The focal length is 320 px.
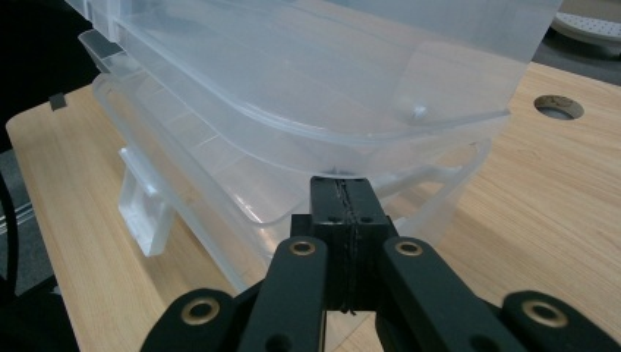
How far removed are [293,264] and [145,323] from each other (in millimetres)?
235

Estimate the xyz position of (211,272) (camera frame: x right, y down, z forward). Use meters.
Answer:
(-0.083, 0.081, 0.268)

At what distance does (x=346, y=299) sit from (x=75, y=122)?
50.9cm

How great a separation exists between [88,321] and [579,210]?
419mm

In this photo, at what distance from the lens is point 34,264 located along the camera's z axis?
101.3cm

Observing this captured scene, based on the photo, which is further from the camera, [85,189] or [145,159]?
[85,189]

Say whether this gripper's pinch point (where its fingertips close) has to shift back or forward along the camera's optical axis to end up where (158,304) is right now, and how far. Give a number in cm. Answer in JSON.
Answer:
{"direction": "forward", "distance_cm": 14.0}

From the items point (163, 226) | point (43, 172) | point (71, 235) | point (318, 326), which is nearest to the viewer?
point (318, 326)

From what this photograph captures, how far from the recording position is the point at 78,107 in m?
0.472

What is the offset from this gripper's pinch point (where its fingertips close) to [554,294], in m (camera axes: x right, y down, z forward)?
(0.171, 0.080, 0.119)

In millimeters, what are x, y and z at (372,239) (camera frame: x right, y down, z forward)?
(16, 16, 81)

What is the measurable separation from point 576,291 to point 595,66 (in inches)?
69.33

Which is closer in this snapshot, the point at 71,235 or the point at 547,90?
the point at 71,235

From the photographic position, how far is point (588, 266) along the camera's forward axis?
0.797 feet

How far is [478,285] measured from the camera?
241mm

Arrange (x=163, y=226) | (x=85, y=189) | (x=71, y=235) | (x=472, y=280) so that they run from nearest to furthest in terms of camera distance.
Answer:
(x=163, y=226), (x=472, y=280), (x=71, y=235), (x=85, y=189)

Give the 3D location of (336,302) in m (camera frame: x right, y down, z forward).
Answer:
(0.007, 0.033, 0.082)

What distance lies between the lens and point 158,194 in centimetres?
20.6

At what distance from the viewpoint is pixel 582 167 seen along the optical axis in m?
0.309

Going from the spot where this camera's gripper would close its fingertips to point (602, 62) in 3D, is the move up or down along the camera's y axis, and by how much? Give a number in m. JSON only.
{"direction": "up", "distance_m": 0.535}

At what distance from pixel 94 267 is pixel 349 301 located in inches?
11.29

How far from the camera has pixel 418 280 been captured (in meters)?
0.062

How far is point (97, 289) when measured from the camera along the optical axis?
0.266 m

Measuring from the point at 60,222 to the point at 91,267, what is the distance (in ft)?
0.262

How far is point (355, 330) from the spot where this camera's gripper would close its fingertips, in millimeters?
158

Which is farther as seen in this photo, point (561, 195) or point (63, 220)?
point (63, 220)

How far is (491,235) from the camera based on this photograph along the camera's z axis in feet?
0.880
